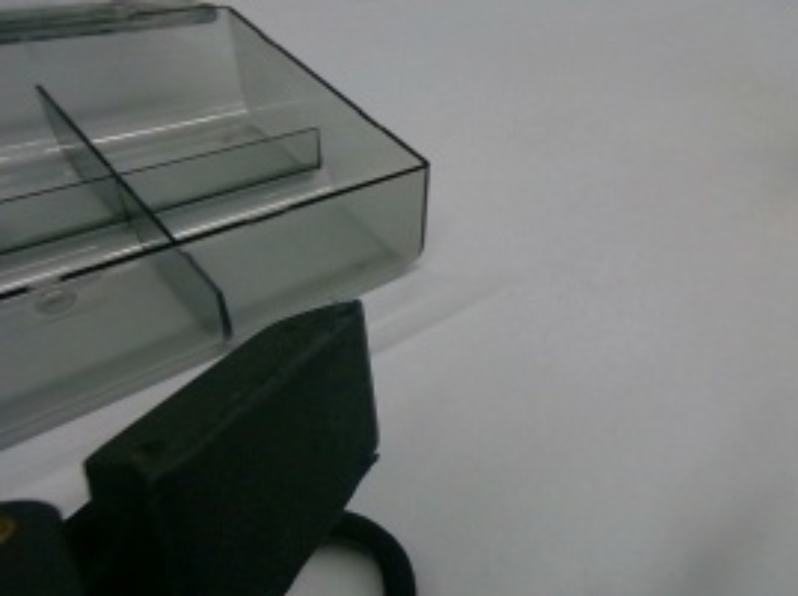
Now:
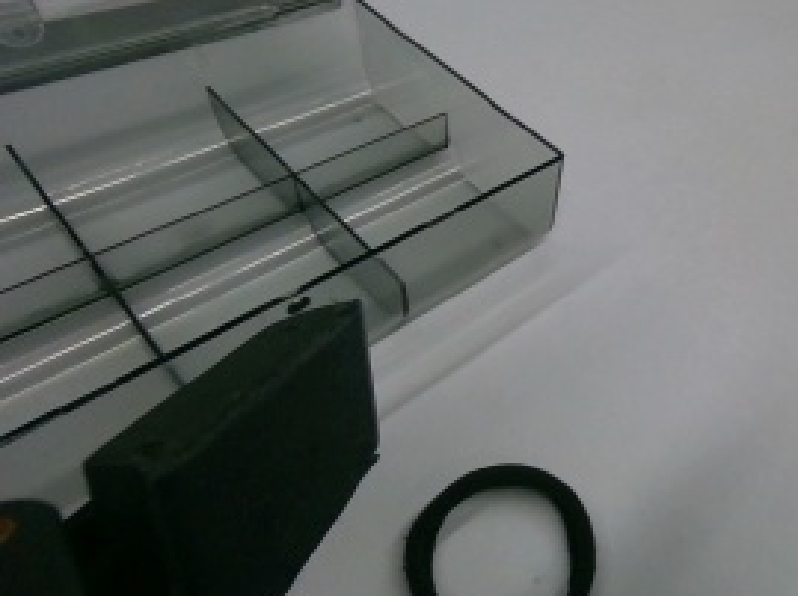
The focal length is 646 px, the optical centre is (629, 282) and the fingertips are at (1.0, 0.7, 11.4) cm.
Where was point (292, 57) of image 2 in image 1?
[157, 74]
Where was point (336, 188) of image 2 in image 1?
[175, 201]
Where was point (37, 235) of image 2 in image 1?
out of view
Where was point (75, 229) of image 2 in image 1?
out of view
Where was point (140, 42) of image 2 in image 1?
out of view
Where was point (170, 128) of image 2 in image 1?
out of view
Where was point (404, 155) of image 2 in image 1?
[267, 173]
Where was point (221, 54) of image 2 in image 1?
[64, 59]
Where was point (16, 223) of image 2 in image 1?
out of view
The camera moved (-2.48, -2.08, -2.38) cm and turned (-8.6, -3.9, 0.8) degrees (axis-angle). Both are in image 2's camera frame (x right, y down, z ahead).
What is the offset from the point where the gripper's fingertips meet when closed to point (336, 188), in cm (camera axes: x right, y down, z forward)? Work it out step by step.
Same point in image 1: (175, 201)
Lens distortion: small
Without the rotation = (175, 201) rotated by (8.6, 3.9, -0.8) degrees = (224, 112)
Parallax in x = 224 - 336 = -112 px
Pixels from centre = 224 - 629 = -405 px
Depth = (focal length · move right - pixels from centre · move ahead) / parallax = (646 · (-2.48) - (-405) · (-2.38)) / (-112) = (-1602.08 - 963.9) / (-112) = -2565.98 / (-112) = 22.9 cm
Right of the camera = (x - centre x) · depth / focal length = (336 - 629) · 22.9 / 646 = -10.4 cm
Down from the camera = (y - centre y) · depth / focal length = (188 - 282) · 22.9 / 646 = -3.3 cm
From the fingertips = (right, down, depth) - fingertips = (-10.4, -3.3, 22.9) - (1.0, 0.7, 11.4) = (-11.4, -4.0, 11.5) cm
Between the fingers? no
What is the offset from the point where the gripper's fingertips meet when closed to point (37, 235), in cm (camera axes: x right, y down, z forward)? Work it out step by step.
Same point in image 1: out of view, so can't triangulate
Depth ≈ 20.4 cm
Right of the camera ≈ -18.9 cm
Down from the camera ≈ -1.5 cm
From the fingertips = (right, down, depth) - fingertips = (-18.9, -1.5, 20.4) - (1.0, 0.7, 11.4) = (-19.9, -2.2, 9.0) cm
Between the fingers? no
